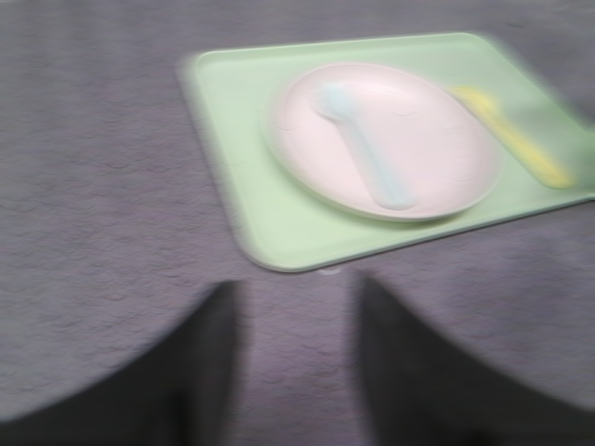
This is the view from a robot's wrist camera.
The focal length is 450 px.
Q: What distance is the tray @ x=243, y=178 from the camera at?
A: 37.3 cm
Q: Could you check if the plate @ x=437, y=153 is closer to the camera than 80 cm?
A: Yep
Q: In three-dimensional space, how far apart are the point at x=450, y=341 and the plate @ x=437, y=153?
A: 35.6 cm
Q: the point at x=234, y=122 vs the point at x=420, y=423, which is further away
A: The point at x=234, y=122
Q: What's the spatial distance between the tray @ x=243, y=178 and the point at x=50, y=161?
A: 14.9 cm
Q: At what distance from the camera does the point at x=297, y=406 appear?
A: 26.8 cm
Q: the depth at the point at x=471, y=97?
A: 48.5 cm
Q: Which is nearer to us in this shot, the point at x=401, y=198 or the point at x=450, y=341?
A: The point at x=450, y=341
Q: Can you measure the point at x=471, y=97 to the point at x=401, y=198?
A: 19.0 cm
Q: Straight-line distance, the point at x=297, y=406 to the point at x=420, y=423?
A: 21.5 cm
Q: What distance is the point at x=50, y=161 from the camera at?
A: 35.9 cm
